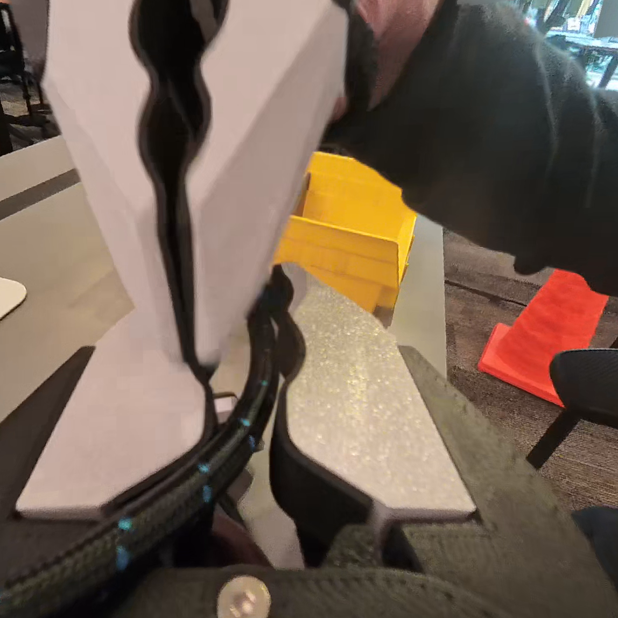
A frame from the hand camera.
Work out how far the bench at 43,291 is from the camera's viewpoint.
approx. 42.0 centimeters
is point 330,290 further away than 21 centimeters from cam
no
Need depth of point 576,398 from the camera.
approx. 33.8 centimeters
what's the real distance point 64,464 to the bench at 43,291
approx. 43.3 centimeters
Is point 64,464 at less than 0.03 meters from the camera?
no
